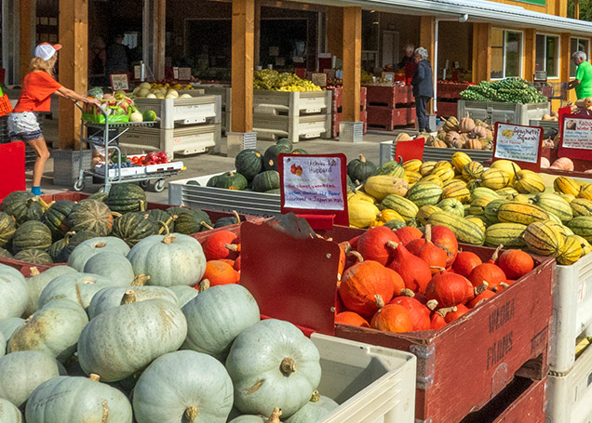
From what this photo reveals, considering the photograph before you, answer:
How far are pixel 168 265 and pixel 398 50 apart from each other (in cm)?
2134

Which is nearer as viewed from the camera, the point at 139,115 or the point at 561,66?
the point at 139,115

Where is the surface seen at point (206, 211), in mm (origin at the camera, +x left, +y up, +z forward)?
(495, 2, 4935)

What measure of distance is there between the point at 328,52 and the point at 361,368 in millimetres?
18757

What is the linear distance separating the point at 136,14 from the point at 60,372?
57.8 ft

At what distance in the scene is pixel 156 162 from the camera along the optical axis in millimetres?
9860

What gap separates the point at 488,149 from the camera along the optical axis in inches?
339

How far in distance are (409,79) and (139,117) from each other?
10208 mm

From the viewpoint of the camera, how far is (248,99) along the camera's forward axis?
539 inches

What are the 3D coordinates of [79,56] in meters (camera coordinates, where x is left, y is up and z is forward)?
(2.66, 1.92, 10.96)

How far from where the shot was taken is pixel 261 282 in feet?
10.3

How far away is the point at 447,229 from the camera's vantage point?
409 centimetres

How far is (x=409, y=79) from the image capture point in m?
19.1

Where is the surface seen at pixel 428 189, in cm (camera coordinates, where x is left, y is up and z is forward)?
(-80, 13, 531)

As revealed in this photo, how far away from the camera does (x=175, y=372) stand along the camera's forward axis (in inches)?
92.0

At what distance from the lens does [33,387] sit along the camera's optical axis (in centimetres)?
237

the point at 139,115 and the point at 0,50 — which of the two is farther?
the point at 0,50

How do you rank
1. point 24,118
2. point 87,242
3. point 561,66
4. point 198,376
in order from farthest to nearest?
point 561,66 > point 24,118 > point 87,242 > point 198,376

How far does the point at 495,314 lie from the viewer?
3.23 meters

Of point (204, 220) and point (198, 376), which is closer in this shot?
point (198, 376)

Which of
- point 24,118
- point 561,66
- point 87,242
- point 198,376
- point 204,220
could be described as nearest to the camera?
point 198,376

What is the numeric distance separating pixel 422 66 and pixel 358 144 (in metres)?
1.88

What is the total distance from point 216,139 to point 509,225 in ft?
29.6
